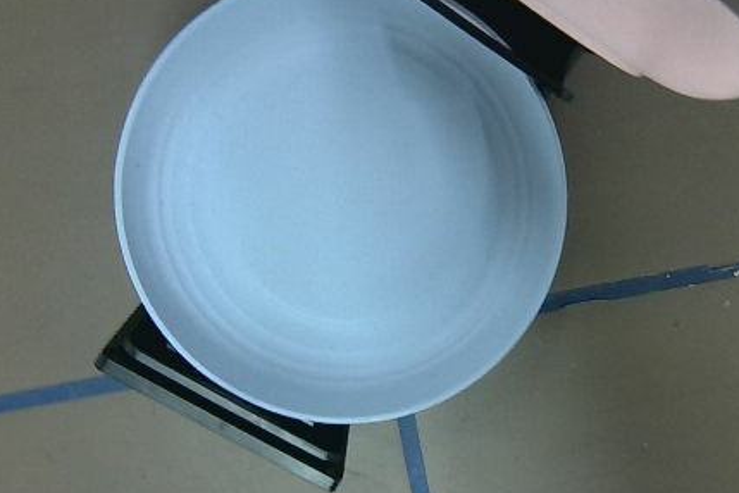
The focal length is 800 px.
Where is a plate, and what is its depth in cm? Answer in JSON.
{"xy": [343, 181], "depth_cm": 39.5}
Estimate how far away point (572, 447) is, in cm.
45.7
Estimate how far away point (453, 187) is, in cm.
39.7
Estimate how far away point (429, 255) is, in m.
0.402
